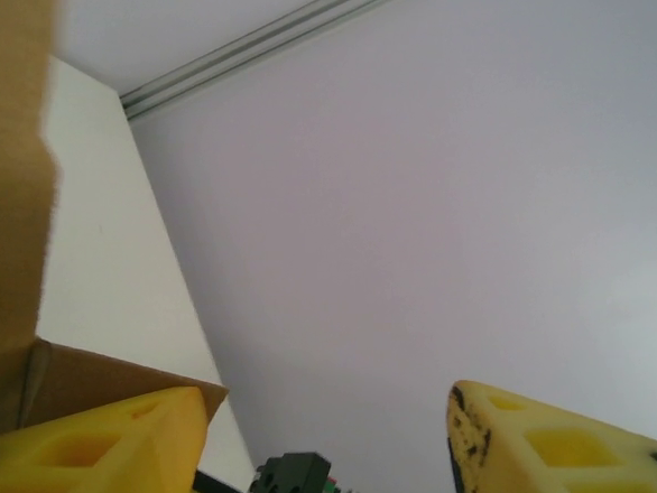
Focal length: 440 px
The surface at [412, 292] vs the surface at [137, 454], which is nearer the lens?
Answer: The surface at [137, 454]
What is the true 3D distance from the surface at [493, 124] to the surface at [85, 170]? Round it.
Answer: 22 inches
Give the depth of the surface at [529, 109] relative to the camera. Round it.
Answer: 26 inches
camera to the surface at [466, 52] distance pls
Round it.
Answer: 26 inches
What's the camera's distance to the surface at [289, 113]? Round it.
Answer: 27 inches
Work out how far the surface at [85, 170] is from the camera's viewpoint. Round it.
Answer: 20 inches
